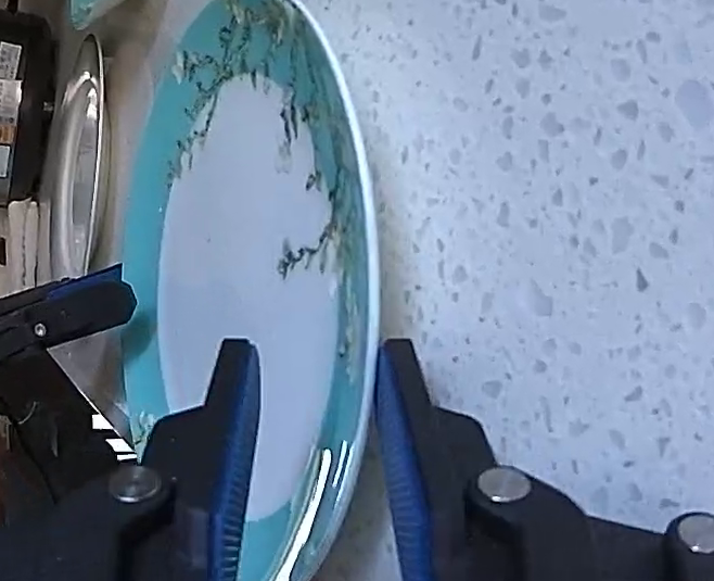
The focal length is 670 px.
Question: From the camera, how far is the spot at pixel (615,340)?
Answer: Its depth is about 91 mm.

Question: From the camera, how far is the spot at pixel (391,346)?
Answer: Its depth is about 119 mm.

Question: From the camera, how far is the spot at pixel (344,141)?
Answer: Its depth is about 133 mm.

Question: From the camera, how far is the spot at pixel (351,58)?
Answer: Its depth is about 149 mm.

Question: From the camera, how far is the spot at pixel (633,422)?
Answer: Its depth is about 88 mm.

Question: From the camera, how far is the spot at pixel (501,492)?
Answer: Its depth is about 80 mm.

